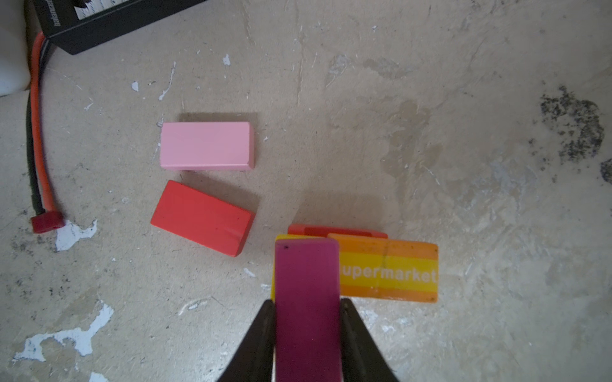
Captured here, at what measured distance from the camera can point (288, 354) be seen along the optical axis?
82 mm

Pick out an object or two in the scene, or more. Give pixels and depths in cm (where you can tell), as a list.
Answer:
- striped block (387, 267): 11.2 cm
- yellow block (287, 237)
- magenta block (308, 330): 8.4 cm

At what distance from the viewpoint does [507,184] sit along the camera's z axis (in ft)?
0.534

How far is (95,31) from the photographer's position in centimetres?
15.9

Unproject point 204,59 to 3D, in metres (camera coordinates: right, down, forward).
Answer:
(-0.078, -0.096, 0.167)

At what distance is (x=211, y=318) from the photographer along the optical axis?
151mm

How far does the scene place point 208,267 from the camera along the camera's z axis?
154mm

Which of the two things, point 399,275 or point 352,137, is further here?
point 352,137

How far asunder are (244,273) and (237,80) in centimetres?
13.7

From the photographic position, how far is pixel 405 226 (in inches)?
6.24

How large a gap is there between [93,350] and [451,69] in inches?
12.84

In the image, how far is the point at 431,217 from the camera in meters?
0.159

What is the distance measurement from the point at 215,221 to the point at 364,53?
0.163 meters

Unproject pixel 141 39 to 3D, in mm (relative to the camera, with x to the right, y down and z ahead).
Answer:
(-128, -111, 168)

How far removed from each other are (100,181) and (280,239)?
0.156 metres

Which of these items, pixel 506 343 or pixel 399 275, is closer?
pixel 399 275

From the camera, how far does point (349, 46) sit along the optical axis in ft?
0.560

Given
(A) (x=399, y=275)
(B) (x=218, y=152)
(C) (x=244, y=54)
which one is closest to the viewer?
(A) (x=399, y=275)
